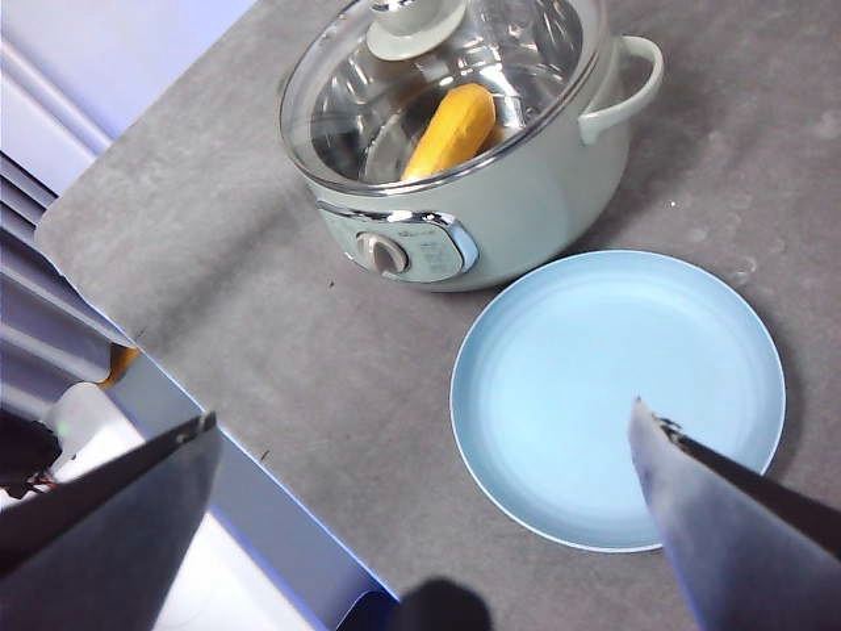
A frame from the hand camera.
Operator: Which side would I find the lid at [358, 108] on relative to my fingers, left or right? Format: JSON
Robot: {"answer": "left"}
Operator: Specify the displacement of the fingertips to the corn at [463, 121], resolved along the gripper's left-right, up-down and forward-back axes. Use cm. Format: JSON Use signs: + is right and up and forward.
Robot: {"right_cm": 2.6, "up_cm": 4.5, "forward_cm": 36.3}
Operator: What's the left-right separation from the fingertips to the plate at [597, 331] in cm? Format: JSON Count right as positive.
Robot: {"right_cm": 11.6}
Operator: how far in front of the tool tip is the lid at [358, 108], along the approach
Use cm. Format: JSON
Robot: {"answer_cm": 41.1}
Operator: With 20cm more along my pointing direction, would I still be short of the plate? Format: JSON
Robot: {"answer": true}
